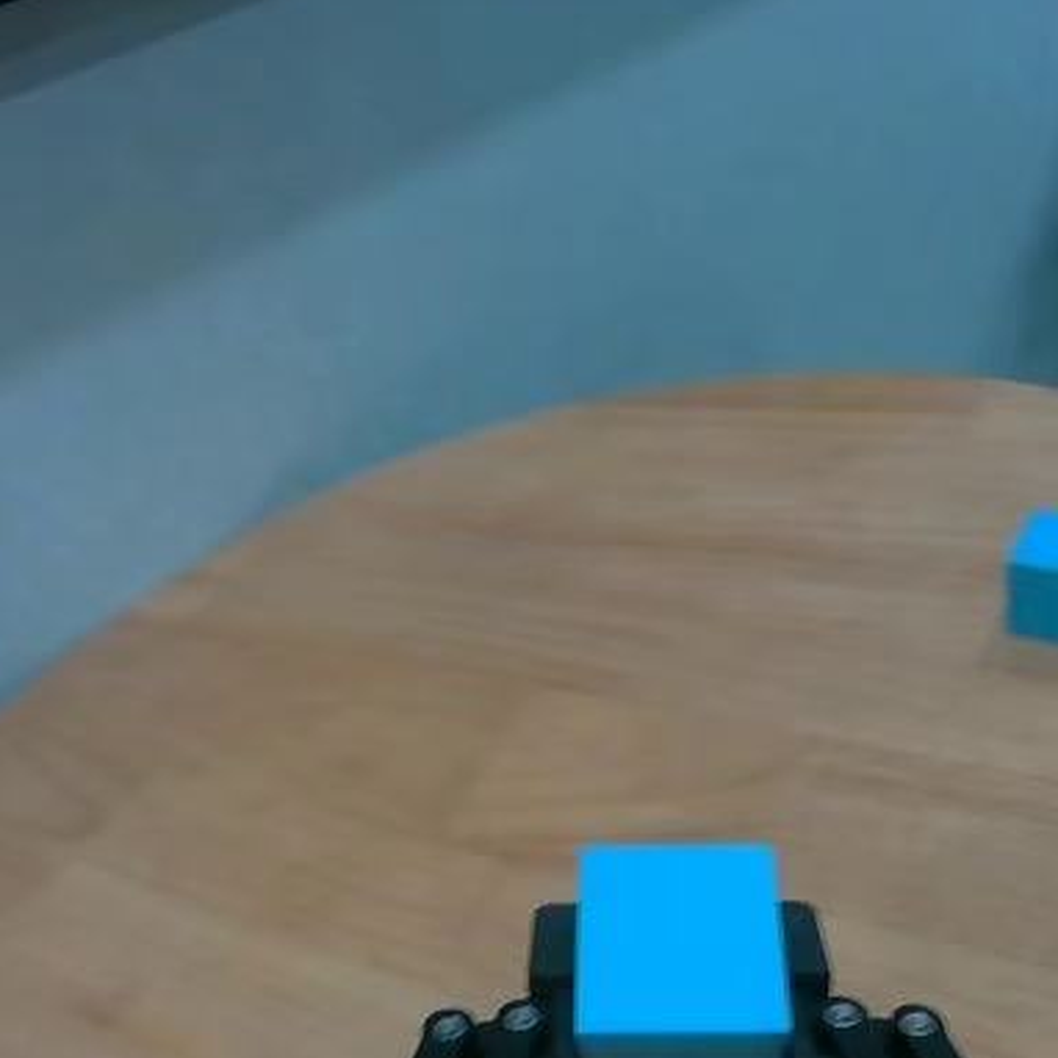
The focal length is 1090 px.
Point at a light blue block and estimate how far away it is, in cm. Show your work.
Position in the image: (682, 979)
Opposite edges: (577, 976), (785, 976)
Size in pixels = 785 - 577 = 208 px
Actual size ≈ 2.8 cm
Distance from the camera = focal length × actual size / size in pixels = 1090 × 2.8 / 208 = 14.7 cm
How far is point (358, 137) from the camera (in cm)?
53.7
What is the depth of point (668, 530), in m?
0.458
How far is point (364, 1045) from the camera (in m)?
0.302
